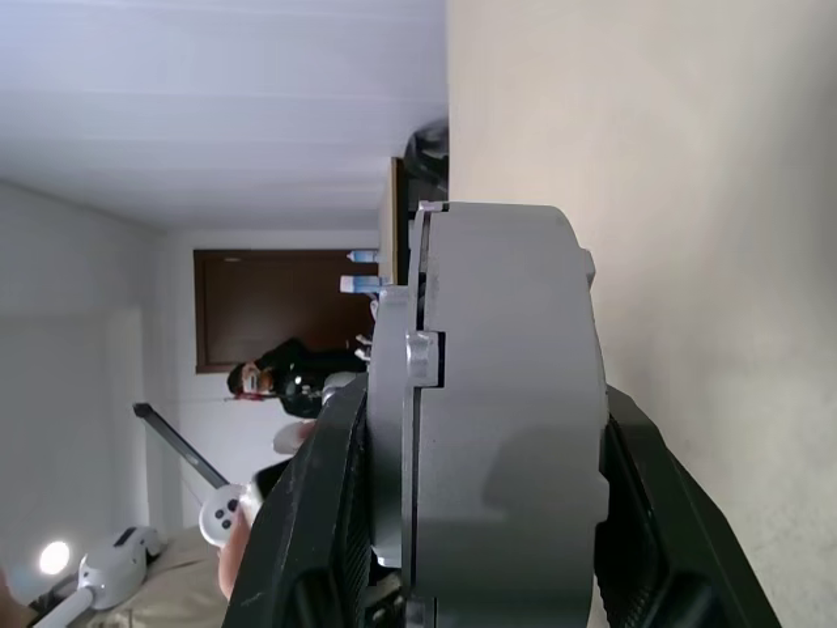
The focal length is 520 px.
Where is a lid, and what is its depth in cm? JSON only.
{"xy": [389, 393], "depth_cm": 7.6}
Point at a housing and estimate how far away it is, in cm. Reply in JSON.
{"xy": [510, 329], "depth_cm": 7.1}
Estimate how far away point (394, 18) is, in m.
0.875
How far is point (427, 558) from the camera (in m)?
0.066
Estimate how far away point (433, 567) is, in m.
0.066
